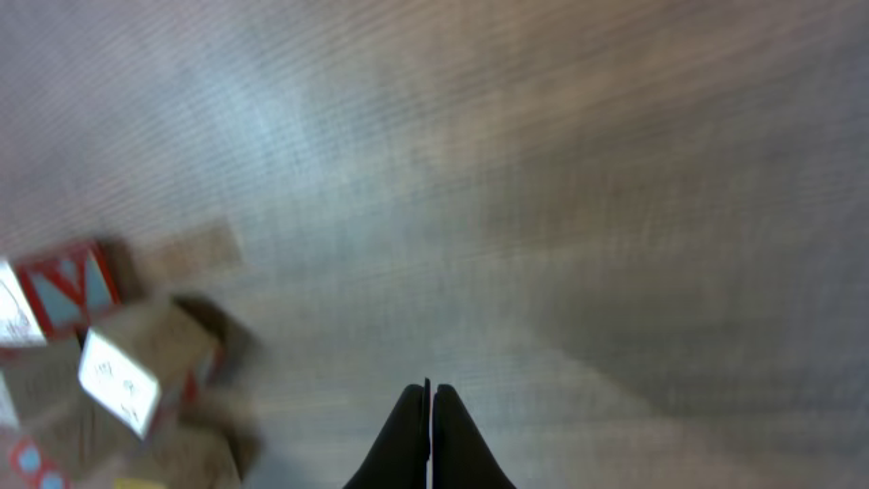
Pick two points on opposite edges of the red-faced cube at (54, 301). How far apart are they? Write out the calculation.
Actual size ~ 3.0 cm
Endpoints: (43, 255), (63, 336)
Size in pixels = sqrt((63 - 43)**2 + (336 - 255)**2) = 83 px
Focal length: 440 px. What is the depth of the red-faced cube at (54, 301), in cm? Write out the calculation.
Depth = focal length * actual size / size in pixels = 440 * 3.0 / 83 = 15.9 cm
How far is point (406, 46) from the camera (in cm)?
11.2
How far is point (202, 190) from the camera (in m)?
0.147
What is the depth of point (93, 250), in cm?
16.9
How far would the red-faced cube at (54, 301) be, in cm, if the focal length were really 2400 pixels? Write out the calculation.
Depth = focal length * actual size / size in pixels = 2400 * 3.0 / 83 = 86.7 cm
